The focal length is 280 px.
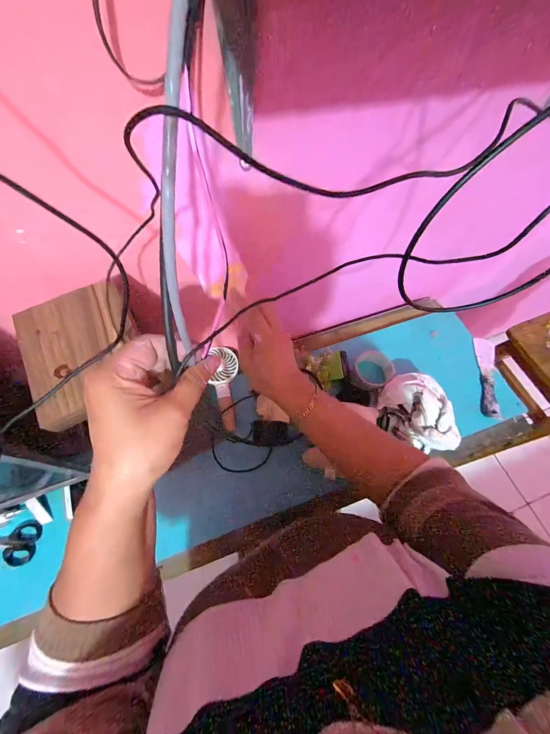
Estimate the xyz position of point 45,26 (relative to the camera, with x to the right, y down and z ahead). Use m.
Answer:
(-0.179, -0.267, 0.216)

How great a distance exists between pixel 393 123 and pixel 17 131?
405 millimetres

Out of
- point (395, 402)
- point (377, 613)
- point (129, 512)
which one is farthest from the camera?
point (395, 402)

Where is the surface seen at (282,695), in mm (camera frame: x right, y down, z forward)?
(5, 226, 190)

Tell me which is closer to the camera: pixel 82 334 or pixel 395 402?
pixel 82 334

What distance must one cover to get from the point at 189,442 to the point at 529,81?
665mm

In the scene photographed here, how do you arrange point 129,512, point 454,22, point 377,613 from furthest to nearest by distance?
point 454,22 → point 377,613 → point 129,512

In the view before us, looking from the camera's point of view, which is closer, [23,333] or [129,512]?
[129,512]

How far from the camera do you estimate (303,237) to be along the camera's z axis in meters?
0.432

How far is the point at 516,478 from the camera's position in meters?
1.251

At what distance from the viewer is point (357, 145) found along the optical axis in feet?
1.181

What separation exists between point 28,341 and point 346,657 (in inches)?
16.08

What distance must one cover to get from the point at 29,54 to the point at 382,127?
1.166ft

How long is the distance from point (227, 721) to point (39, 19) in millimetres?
522

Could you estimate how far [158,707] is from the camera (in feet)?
0.625

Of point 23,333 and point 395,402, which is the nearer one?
point 23,333

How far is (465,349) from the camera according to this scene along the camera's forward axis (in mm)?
676

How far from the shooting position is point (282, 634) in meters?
0.222

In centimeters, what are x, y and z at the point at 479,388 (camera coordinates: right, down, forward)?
(47.3, 4.9, 63.7)

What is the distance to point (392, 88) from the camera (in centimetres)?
31.2

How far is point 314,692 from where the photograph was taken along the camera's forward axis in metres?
0.189

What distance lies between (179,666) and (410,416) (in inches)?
19.74

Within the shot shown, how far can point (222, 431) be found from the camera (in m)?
0.561
